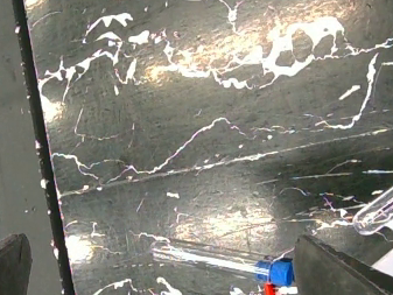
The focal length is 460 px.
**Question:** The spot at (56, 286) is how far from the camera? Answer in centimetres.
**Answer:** The spot at (56, 286) has a depth from the camera of 31.2 cm.

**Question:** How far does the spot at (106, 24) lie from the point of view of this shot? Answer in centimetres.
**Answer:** Measured from the camera, the spot at (106, 24) is 29.9 cm away.

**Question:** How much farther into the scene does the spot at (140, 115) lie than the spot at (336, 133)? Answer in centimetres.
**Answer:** The distance from the camera to the spot at (140, 115) exceeds that to the spot at (336, 133) by 4.8 cm.

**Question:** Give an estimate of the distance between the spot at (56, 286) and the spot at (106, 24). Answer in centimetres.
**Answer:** Between the spot at (56, 286) and the spot at (106, 24), the distance is 18.3 cm.

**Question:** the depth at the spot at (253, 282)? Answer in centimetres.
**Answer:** The distance from the camera to the spot at (253, 282) is 25.5 cm.

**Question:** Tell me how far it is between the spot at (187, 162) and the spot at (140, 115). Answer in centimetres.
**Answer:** The Euclidean distance from the spot at (187, 162) to the spot at (140, 115) measures 4.3 cm.

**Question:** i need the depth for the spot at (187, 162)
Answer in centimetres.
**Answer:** The distance between the lens and the spot at (187, 162) is 27.4 cm.

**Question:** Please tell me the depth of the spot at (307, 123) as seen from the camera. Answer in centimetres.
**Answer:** The spot at (307, 123) is at a depth of 24.6 cm.

